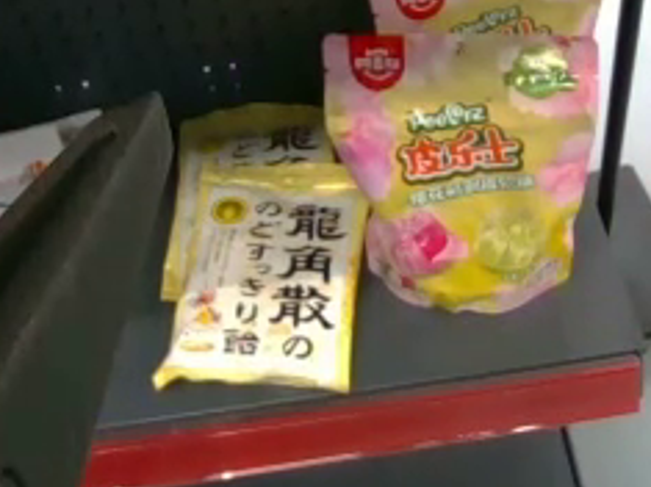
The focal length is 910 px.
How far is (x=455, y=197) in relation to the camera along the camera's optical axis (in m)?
0.597

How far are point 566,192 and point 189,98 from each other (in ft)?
1.186

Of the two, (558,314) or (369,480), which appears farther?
(369,480)

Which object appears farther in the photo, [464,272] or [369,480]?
[369,480]

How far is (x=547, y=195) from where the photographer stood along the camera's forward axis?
588mm

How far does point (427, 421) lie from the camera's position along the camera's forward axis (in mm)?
643

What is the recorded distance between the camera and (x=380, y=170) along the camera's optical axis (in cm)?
59.5

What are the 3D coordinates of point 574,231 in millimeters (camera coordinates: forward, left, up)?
(687, -194, 9)

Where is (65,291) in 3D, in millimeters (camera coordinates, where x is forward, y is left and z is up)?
(98, 26, -5)

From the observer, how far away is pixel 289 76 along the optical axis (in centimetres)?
79.4

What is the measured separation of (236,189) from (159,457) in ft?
0.666

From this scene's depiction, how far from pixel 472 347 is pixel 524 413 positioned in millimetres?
60

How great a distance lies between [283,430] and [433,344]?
11.7 cm

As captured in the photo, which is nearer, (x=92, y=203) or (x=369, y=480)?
(x=92, y=203)

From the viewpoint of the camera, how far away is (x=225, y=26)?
74.8 cm

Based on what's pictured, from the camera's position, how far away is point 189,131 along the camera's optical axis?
784mm

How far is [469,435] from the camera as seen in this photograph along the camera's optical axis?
0.652m

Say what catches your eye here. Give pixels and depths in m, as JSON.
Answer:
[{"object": "yellow bag", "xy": [261, 283], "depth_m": 0.669}, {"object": "pink bag", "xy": [461, 172], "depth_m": 0.587}]
